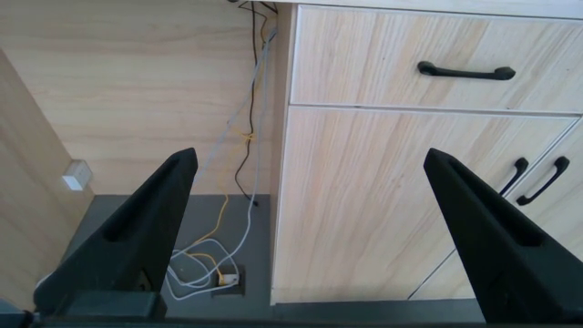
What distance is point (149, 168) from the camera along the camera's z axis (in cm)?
117.2

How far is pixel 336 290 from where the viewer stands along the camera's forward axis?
0.895 m

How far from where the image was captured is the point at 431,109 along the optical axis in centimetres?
43.3

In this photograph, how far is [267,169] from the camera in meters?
1.188

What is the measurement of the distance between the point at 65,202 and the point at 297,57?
1.088 m

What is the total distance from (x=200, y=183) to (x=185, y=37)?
58.4cm

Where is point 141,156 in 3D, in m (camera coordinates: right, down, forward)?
(-0.552, -0.078, 1.126)

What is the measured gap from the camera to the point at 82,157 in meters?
1.119

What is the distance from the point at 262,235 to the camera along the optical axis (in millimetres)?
1187

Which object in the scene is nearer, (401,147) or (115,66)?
(401,147)

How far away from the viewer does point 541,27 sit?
357 millimetres

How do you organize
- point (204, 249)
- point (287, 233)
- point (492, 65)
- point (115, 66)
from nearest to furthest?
1. point (492, 65)
2. point (287, 233)
3. point (115, 66)
4. point (204, 249)

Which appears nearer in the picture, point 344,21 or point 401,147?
point 344,21

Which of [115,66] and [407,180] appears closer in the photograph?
[407,180]

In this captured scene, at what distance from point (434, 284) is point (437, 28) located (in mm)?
754

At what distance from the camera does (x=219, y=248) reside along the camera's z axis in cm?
114.3

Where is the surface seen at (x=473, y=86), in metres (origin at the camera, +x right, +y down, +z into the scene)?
(0.236, -0.121, 0.408)

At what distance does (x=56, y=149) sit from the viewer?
102.8cm

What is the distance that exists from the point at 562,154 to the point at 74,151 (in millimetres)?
1351

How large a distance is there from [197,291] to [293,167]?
750mm

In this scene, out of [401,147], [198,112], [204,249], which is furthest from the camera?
[204,249]

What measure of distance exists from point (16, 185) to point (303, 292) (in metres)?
0.875

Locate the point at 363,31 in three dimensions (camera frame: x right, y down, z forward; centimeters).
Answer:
(7.9, -16.4, 34.6)
